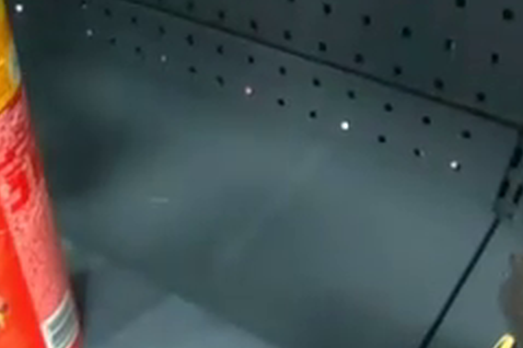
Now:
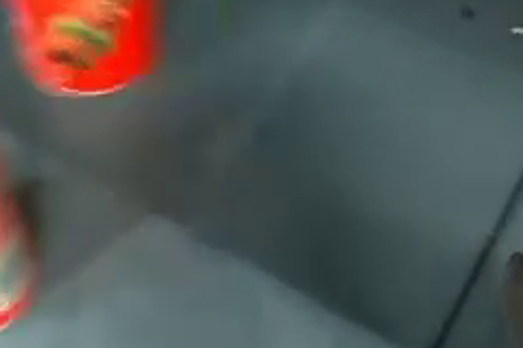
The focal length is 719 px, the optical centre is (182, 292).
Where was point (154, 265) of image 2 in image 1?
[171, 333]
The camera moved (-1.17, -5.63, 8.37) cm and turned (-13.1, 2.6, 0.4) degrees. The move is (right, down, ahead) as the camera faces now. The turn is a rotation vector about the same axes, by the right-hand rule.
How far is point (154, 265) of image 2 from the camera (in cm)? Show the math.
Same point in image 1: (171, 333)
Lens distortion: small
With the camera's turn undone = (171, 333) rotated by (13.1, -2.6, -0.4) degrees = (138, 167)
Parallax in y = 167 - 265 = -98 px
Pixels from centre = 167 - 292 = -125 px
Depth = (focal length * move down - pixels from centre * move ahead) / parallax = (719 * (-5.63) - (-125) * 8.37) / (-98) = (-4047.97 - (-1046.25)) / (-98) = -3001.72 / (-98) = 30.6 cm
